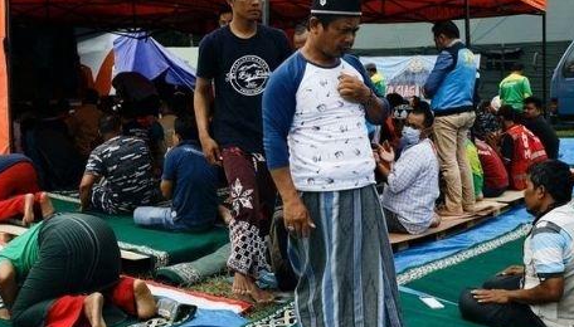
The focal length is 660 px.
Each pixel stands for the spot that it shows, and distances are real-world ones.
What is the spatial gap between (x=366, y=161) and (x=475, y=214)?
396 cm

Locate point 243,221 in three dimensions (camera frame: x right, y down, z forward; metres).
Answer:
(-0.25, 0.33, 3.73)

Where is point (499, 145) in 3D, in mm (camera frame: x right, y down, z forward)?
(2383, -209, 7689)

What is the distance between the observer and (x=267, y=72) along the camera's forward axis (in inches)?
146

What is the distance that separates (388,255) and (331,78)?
0.73 meters

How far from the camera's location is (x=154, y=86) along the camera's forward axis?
13264mm

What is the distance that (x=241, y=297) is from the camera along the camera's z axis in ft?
12.8

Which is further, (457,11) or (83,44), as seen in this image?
(83,44)

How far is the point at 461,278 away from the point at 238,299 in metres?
1.64

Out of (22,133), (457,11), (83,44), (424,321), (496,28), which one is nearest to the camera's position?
(424,321)

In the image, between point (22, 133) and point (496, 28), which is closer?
point (22, 133)

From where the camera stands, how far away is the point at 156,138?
274 inches

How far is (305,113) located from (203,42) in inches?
49.4

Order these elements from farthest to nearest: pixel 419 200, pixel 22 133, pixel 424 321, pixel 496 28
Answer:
pixel 496 28 → pixel 22 133 → pixel 419 200 → pixel 424 321

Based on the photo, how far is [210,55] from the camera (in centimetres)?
365

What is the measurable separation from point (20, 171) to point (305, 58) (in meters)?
3.79

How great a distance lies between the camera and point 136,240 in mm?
5010

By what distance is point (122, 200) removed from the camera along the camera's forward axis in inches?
226

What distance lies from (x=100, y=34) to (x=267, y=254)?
34.0ft

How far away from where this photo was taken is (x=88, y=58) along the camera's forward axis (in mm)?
13329

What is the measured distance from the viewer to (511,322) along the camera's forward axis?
348cm

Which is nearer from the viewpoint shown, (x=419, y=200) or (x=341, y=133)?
(x=341, y=133)

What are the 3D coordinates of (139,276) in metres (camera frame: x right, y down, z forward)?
(-1.02, 0.77, 4.49)
